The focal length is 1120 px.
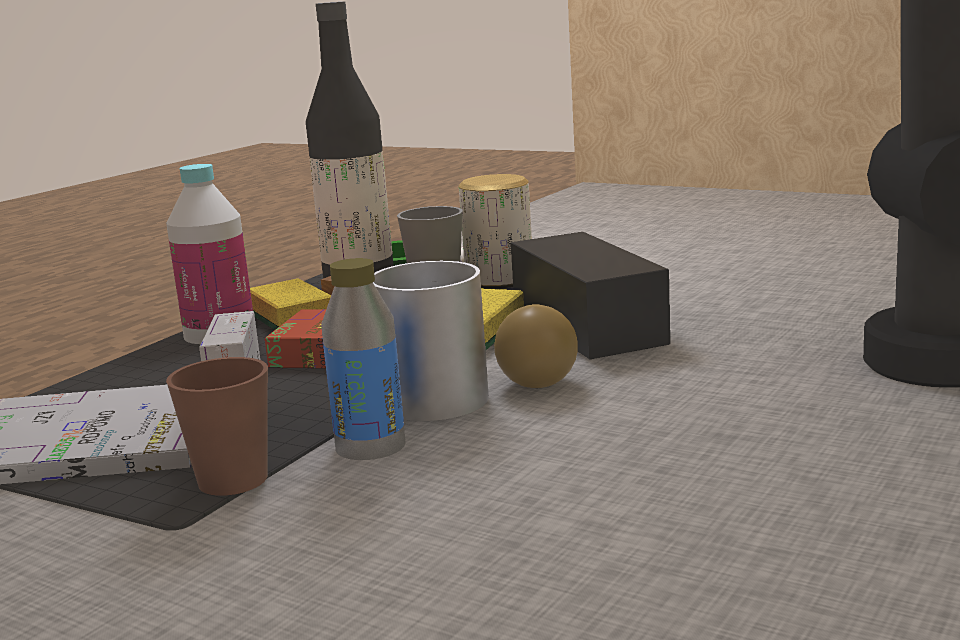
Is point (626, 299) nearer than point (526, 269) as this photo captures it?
Yes

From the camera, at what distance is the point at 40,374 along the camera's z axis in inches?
117.49

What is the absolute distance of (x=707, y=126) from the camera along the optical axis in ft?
5.302

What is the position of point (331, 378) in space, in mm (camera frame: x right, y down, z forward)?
(-103, 41, 783)

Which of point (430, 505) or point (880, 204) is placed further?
point (880, 204)

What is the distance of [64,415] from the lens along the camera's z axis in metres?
0.869

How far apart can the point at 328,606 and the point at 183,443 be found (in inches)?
9.43

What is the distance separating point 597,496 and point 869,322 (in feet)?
1.044

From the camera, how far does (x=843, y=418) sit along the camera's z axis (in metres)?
0.803

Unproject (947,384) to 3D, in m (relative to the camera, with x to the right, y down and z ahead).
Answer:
(0.350, 0.048, 0.841)

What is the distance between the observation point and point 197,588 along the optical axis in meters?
0.636

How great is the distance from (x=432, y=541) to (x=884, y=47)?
1074mm

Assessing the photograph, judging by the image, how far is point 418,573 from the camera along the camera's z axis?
635 millimetres

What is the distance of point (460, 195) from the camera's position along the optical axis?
118.0 centimetres

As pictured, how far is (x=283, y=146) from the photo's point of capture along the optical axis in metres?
6.959

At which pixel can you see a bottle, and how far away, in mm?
(206, 253), 1042 mm

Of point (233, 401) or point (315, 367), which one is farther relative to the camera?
point (315, 367)

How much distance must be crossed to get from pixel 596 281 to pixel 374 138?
12.94 inches
